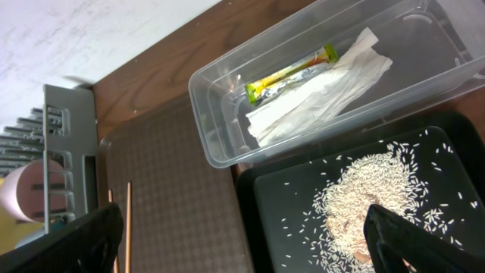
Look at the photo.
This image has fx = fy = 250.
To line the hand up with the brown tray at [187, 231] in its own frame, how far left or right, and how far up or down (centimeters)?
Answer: Left by 8.8 centimetres / down by 23.7 centimetres.
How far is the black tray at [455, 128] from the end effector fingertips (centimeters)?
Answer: 30.4 centimetres.
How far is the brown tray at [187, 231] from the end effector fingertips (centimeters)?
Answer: 33.9 centimetres.
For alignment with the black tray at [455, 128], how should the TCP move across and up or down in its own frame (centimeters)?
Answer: Right by 24.1 centimetres / down by 3.5 centimetres.
